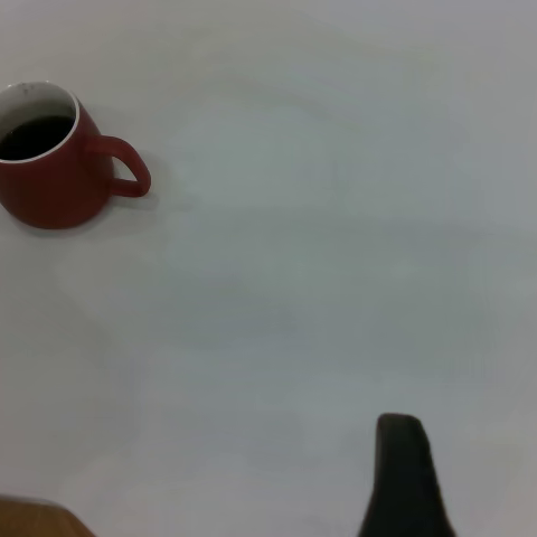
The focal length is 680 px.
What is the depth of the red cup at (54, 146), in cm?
51.6
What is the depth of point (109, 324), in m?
0.525
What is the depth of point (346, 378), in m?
0.502
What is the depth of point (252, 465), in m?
0.472
